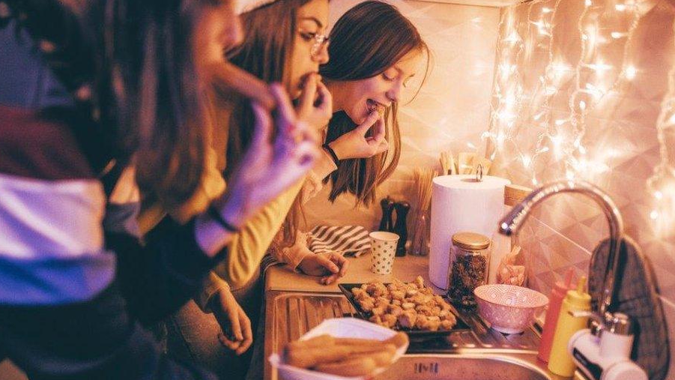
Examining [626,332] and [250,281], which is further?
[250,281]

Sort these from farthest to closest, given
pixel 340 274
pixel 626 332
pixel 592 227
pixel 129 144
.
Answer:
pixel 340 274, pixel 592 227, pixel 626 332, pixel 129 144

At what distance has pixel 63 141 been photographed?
2.31 feet

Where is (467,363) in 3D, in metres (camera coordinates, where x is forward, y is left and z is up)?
(1.26, -0.29, -0.39)

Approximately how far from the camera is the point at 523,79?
171 centimetres

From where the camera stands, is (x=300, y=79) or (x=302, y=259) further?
(x=302, y=259)

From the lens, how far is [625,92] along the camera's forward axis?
1.17 m

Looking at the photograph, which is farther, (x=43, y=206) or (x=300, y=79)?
(x=300, y=79)

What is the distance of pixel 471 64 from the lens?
1.94 m

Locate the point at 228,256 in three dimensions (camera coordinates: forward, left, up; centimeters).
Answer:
(125, 24, -15)

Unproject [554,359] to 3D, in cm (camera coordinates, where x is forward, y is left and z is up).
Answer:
(119, -46, -36)

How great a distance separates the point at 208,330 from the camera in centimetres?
169

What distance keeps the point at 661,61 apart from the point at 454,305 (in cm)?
77

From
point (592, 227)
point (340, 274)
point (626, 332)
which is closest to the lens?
point (626, 332)

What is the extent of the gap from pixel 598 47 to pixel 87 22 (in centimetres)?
107

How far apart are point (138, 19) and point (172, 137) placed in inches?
6.4

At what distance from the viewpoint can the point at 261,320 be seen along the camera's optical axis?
1520mm

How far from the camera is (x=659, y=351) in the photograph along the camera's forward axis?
1.02 meters

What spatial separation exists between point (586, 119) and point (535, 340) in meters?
0.54

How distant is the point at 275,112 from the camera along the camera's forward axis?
1307 mm

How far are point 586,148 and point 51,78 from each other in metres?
1.12

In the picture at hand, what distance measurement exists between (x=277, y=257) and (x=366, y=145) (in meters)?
0.45

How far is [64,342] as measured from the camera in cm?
75
